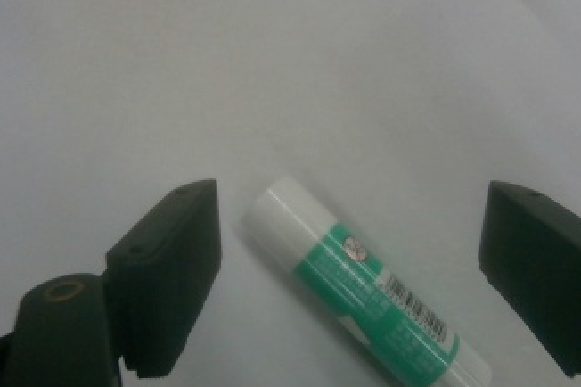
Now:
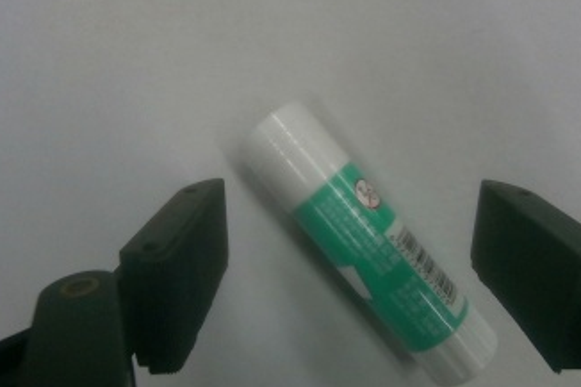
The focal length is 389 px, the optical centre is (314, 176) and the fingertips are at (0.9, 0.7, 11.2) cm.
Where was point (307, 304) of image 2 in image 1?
[314, 356]
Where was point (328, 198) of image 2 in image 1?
[321, 256]
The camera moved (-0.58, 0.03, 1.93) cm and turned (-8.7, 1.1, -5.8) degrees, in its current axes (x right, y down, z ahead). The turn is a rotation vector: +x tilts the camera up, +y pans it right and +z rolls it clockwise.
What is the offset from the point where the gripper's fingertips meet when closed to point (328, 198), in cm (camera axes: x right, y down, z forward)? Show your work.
Same point in image 1: (321, 256)
Lens distortion: small
Without the rotation = (321, 256) rotated by (8.7, -1.1, 5.8) degrees = (308, 196)
Shift in x = 308 − 328 = -20 px
Pixels from centre = 308 − 314 = -6 px
Depth = (focal length × move right − pixels from centre × move ahead) ÷ shift = (389 × (-0.58) − (-6) × 1.93) ÷ (-20) = (-225.62 − (-11.58)) ÷ (-20) = -214.04 ÷ (-20) = 10.7 cm
Right of the camera = (x − centre x) × depth ÷ focal length = (328 − 314) × 10.7 ÷ 389 = 0.4 cm
Down from the camera = (y − centre y) × depth ÷ focal length = (198 − 176) × 10.7 ÷ 389 = 0.6 cm
Offset = (right, down, depth) − fingertips = (0.4, 0.6, 10.7) − (0.9, 0.7, 11.2) = (-0.5, -0.1, -0.5) cm
Between the fingers? yes
